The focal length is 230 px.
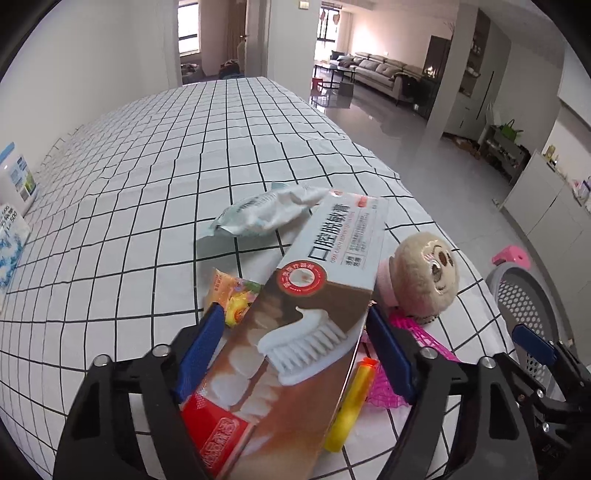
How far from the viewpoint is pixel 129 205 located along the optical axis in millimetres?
216

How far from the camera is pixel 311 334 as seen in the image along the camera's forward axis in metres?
0.087

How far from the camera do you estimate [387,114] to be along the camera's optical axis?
2769 mm

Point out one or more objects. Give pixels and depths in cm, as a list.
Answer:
- orange snack packet (233, 295): 14.8 cm
- long toothpaste box (296, 332): 8.8 cm
- crumpled white wrapper (266, 214): 18.0 cm

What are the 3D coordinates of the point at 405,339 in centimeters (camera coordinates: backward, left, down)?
(-7.8, -4.4, 3.7)

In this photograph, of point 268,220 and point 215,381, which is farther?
point 268,220

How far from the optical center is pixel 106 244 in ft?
0.590

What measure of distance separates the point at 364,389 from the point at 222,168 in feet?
0.913

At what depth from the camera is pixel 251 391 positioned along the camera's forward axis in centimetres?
7.0

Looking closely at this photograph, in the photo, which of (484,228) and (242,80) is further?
(484,228)

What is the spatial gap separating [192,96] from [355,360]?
28.56 inches

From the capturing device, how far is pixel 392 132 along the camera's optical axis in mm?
2297

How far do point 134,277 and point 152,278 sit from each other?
0.021 meters

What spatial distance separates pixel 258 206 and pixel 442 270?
5.93 inches

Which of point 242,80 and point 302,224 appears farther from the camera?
point 242,80

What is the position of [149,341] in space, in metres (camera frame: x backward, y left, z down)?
(-0.133, 0.110, 0.070)

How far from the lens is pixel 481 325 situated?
0.157 metres

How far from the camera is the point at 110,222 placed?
199 millimetres
